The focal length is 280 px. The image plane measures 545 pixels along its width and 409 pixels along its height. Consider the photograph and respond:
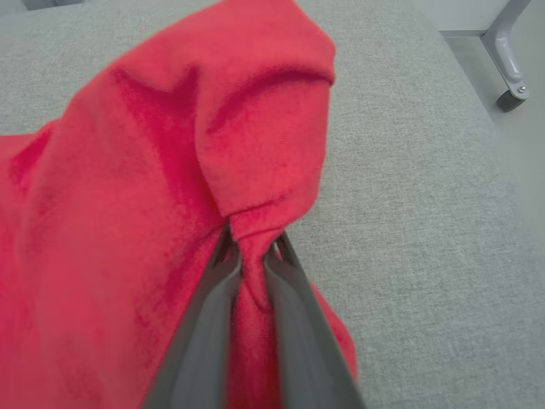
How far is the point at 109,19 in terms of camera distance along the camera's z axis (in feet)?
0.722

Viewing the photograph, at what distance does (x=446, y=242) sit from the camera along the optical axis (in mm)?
175

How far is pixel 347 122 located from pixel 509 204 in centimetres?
11.5

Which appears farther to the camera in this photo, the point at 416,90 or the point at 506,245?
the point at 416,90

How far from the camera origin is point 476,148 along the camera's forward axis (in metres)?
0.209

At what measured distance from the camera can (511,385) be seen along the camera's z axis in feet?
0.485

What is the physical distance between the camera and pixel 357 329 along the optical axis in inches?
5.88

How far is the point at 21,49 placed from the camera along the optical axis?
7.74 inches

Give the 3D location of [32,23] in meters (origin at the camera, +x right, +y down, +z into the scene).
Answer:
(-0.206, -0.157, 0.213)

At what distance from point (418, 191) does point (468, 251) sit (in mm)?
44

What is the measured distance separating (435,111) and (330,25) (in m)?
0.112

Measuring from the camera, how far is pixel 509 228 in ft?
0.610

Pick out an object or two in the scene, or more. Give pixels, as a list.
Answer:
- red fabric (135, 227)
- caster (509, 101)

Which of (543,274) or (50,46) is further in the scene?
(50,46)

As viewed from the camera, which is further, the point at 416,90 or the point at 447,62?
the point at 447,62

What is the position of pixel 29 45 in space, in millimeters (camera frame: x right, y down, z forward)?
(-195, -129, 199)

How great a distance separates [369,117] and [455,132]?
6.4cm

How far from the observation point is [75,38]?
0.206m
